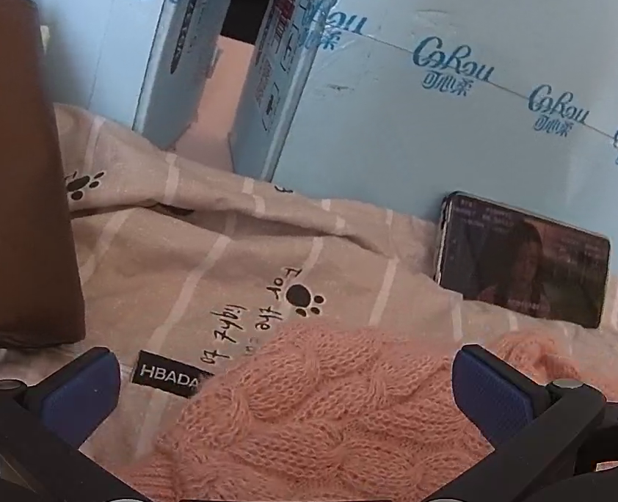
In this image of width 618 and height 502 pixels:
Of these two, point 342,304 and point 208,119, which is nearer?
point 342,304

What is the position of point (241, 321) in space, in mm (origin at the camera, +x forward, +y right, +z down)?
(255, -32, 33)

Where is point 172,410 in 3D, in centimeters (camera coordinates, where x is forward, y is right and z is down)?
(19.2, -5.0, 5.9)

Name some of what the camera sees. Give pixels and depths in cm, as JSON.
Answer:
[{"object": "printed bedsheet", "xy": [213, 242], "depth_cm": 25.9}, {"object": "phone", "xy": [525, 256], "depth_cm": 36.1}]

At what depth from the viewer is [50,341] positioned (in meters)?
0.181

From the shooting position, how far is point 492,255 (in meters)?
0.351

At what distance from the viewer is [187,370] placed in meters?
0.207

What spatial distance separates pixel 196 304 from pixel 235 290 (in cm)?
2.3

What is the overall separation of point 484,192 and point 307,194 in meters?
0.120

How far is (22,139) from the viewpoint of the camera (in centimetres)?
20.0

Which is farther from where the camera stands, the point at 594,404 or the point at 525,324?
the point at 525,324

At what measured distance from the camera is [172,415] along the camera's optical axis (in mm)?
190

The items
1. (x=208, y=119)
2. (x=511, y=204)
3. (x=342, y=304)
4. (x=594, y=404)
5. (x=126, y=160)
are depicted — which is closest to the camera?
(x=594, y=404)

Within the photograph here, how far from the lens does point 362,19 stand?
0.922 ft

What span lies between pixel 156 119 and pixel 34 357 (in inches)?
7.81

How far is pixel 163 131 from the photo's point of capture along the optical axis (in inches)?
14.43

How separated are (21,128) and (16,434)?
168 mm

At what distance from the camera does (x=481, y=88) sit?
315mm
